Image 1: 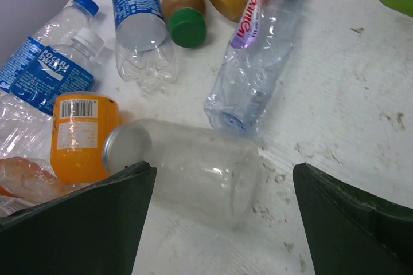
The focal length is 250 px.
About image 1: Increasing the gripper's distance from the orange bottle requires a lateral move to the right.
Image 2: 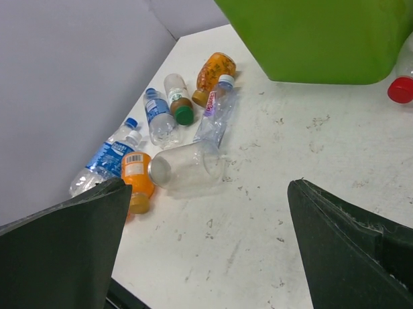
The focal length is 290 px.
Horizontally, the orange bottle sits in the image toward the left.
